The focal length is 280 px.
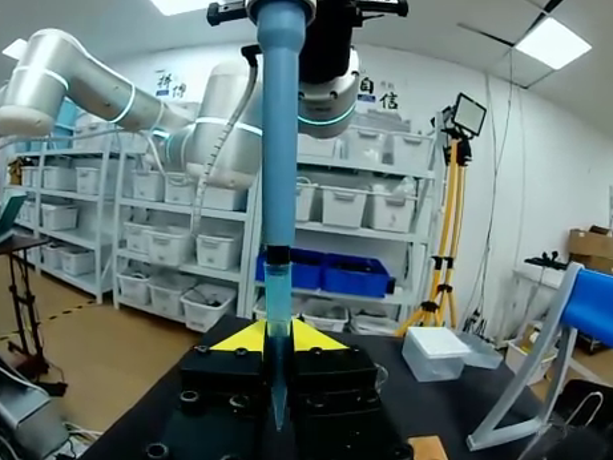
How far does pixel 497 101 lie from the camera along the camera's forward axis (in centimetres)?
210.3

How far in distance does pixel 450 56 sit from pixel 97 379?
364.4cm

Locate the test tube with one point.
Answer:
[275, 301]

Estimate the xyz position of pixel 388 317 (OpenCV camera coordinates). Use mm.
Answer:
(692, 720, 2185)

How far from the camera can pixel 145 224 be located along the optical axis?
233.1 centimetres

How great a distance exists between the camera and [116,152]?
195.0cm

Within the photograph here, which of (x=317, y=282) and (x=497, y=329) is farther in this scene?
(x=497, y=329)

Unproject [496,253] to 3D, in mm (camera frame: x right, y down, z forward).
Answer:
(1807, 233, 2208)

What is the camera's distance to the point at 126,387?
109.3 cm

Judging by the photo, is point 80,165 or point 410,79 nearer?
point 410,79

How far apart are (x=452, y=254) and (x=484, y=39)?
183.2 cm

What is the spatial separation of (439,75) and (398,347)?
2.538m

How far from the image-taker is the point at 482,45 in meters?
1.695

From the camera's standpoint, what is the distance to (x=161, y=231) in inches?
70.85

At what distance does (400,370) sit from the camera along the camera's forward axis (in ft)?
1.609

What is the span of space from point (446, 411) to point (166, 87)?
309.2cm

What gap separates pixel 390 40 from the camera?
203.0cm

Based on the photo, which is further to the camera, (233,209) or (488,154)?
(488,154)
